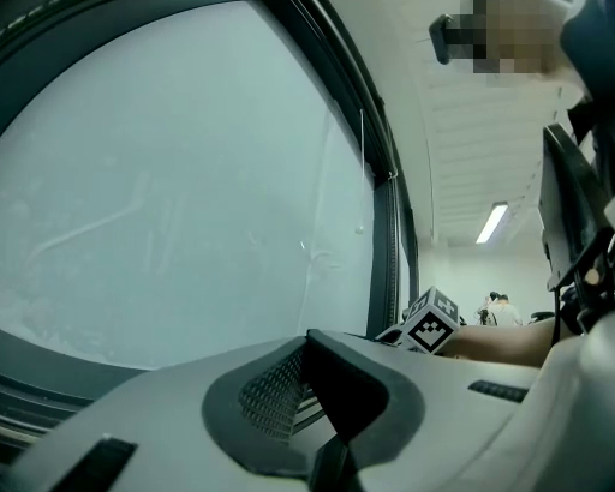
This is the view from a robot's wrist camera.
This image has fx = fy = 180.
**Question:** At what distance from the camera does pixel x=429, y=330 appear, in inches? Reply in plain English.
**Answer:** The depth of pixel x=429, y=330 is 8.9in.

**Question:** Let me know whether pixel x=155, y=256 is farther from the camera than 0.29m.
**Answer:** No

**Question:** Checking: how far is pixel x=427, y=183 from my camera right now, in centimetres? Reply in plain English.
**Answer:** The estimated depth of pixel x=427, y=183 from the camera is 182.1cm.

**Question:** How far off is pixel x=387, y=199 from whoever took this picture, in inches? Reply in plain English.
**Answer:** The distance from the camera to pixel x=387, y=199 is 28.4in.

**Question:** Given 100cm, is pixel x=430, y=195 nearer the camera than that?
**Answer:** No

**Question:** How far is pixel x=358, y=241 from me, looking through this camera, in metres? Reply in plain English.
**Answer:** Pixel x=358, y=241 lies at roughly 0.541m from the camera.

